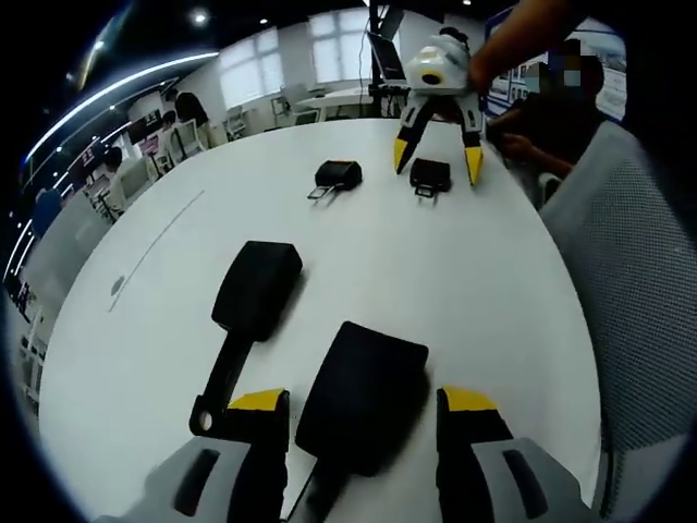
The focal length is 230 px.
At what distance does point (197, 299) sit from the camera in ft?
0.580

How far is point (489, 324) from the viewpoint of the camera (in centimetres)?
13.9

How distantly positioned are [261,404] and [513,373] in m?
0.145

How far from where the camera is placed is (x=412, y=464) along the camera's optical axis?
0.299 feet

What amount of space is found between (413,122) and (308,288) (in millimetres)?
253

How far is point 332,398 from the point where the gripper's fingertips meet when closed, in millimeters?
23

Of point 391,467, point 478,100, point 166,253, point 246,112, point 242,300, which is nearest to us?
point 391,467

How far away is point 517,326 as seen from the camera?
0.442 ft

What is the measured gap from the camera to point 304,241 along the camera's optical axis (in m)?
0.210

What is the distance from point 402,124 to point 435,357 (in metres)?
0.288

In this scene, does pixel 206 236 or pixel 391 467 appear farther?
pixel 206 236

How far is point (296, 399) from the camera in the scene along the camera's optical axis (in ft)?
0.396

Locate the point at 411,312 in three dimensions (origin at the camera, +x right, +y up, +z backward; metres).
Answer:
(0.035, -0.023, -0.153)

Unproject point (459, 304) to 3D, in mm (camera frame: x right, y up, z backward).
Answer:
(71, -18, -152)

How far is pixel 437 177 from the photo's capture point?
243 millimetres

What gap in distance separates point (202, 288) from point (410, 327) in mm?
191

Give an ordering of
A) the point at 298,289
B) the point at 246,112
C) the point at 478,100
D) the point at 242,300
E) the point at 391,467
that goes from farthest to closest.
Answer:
the point at 246,112 > the point at 478,100 > the point at 298,289 > the point at 242,300 > the point at 391,467

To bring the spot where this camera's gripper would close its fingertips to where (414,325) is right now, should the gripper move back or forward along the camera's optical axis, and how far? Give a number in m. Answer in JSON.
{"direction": "forward", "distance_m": 0.031}

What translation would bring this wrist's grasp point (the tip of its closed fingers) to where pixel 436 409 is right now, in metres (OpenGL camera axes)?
(0.040, -0.015, 0.005)

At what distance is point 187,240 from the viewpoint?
24.3cm

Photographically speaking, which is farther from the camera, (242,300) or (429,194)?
(429,194)

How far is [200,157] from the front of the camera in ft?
1.966

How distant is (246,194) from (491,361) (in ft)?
1.156

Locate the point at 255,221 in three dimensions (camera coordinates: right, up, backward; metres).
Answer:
(-0.121, 0.066, -0.243)

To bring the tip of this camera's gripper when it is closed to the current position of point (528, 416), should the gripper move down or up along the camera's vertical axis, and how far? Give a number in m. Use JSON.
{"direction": "down", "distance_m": 0.027}

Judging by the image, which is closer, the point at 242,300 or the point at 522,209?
the point at 242,300

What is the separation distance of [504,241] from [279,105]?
4.052 m
